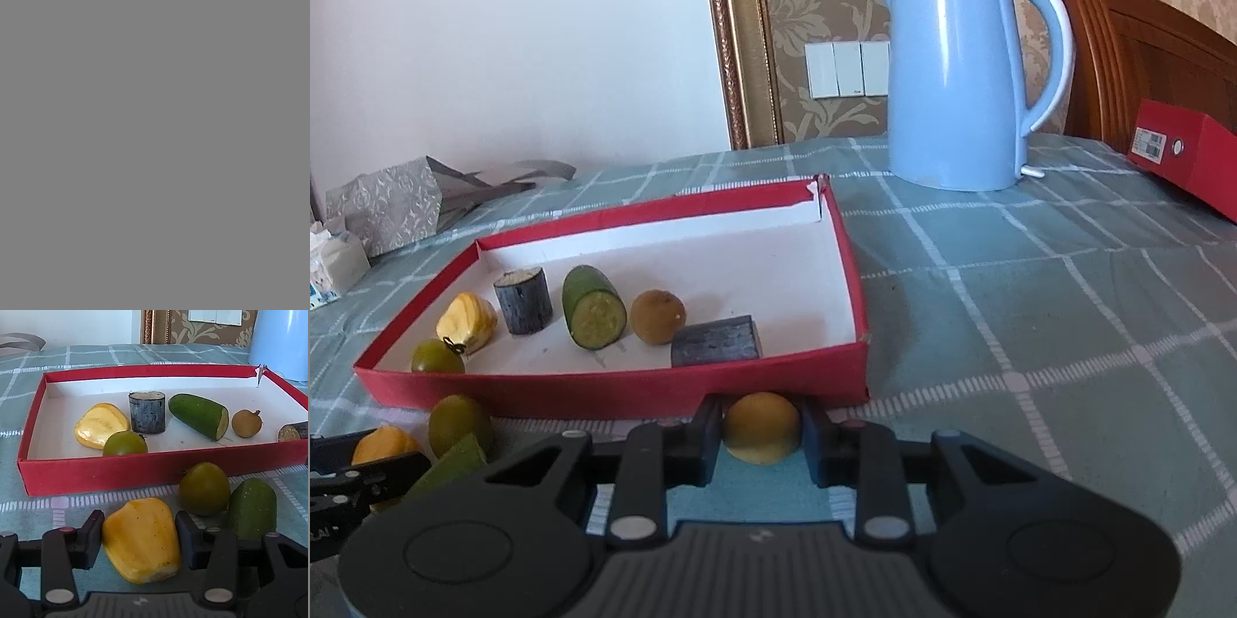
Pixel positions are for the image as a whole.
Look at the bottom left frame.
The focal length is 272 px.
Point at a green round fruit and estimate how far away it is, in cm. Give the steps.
Location: (125, 444)
Edge pixels: (104, 444), (145, 441)
Size in the image = √((145 - 104)² + (444 - 441)²) = 41 px
True size ≈ 3.1 cm
Depth = focal length × true size / size in the image = 272 × 3.1 / 41 = 20.6 cm
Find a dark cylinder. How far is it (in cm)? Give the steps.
Location: (147, 411)
Edge pixels: (130, 413), (165, 412)
Size in the image = √((165 - 130)² + (413 - 412)²) = 35 px
True size ≈ 3.3 cm
Depth = focal length × true size / size in the image = 272 × 3.3 / 35 = 25.6 cm
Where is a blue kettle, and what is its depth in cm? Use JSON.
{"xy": [292, 323], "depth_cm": 43.9}
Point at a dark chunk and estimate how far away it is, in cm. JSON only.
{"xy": [300, 431], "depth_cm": 22.3}
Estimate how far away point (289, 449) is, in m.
0.213
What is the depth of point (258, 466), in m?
0.218
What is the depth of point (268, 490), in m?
0.162
